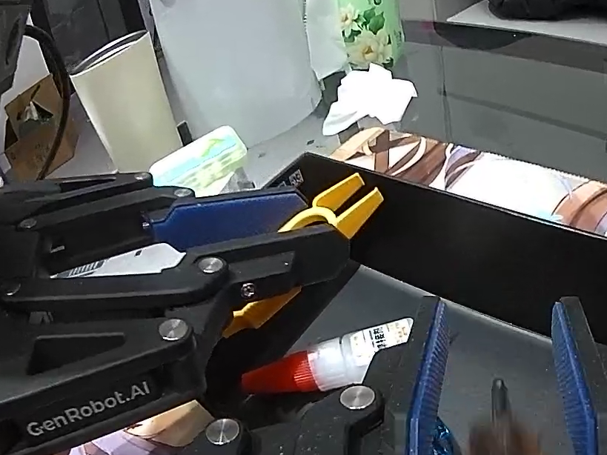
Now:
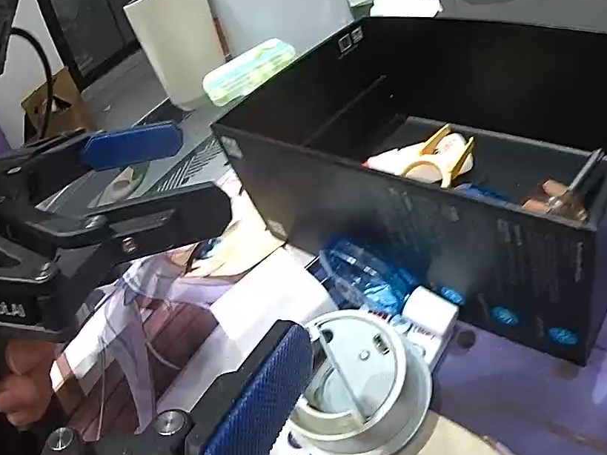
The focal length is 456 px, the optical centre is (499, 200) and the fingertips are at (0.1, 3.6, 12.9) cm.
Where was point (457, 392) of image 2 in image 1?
out of view
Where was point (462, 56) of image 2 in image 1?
[424, 217]
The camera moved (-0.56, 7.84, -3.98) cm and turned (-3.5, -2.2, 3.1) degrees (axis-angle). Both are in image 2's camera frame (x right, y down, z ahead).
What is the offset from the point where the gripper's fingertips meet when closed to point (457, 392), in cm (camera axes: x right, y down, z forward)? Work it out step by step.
In image 1: out of view, so can't triangulate
Estimated depth ≈ 15.5 cm
Right of the camera ≈ -1.5 cm
Down from the camera ≈ 7.0 cm
Offset = (right, down, depth) - fingertips = (-1.5, 7.0, 15.5) - (0.1, 3.6, 12.9) = (-1.6, 3.4, 2.6) cm
Is that point where the fingertips would close? no
